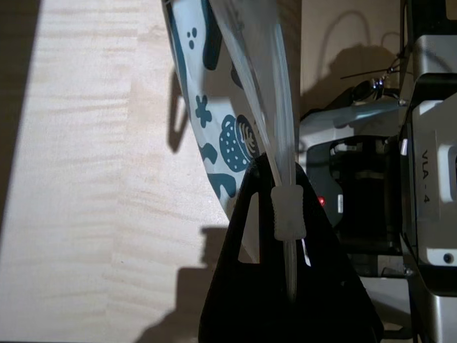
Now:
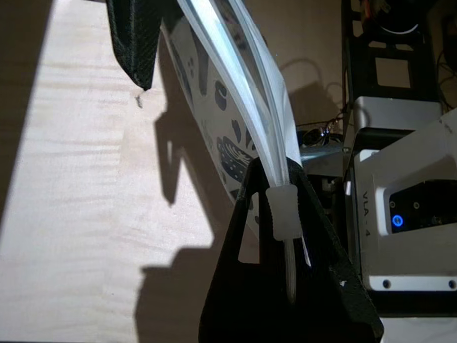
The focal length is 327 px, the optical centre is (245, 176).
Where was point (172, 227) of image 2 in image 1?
[186, 190]
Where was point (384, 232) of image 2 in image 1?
[447, 198]
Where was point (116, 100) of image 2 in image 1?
[122, 47]
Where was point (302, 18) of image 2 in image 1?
out of view
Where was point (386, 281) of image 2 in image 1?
[448, 255]
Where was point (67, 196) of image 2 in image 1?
[73, 157]
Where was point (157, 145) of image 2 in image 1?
[167, 98]
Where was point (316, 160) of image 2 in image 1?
[368, 119]
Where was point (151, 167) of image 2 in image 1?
[162, 122]
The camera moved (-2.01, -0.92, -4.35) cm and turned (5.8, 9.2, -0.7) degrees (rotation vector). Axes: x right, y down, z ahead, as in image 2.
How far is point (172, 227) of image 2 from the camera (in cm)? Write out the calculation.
In image 1: (186, 190)
Lens distortion: small
With the camera's turn undone = (186, 190) rotated by (-5.8, -9.2, 0.7) degrees = (128, 224)
Shift in x = 128 - 172 = -44 px
Pixels from centre = 128 - 245 = -117 px
Depth = (focal length * move right - pixels from centre * move ahead) / shift = (327 * (-2.01) - (-117) * (-4.35)) / (-44) = (-657.27 - 508.95) / (-44) = -1166.22 / (-44) = 26.5 cm
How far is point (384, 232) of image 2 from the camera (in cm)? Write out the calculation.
In image 1: (447, 198)
Lens distortion: small
With the camera's turn undone = (447, 198) rotated by (-5.8, -9.2, 0.7) degrees = (382, 231)
Shift in x = 382 - 384 = -2 px, too small to triangulate
Depth by eye ~ 40.8 cm
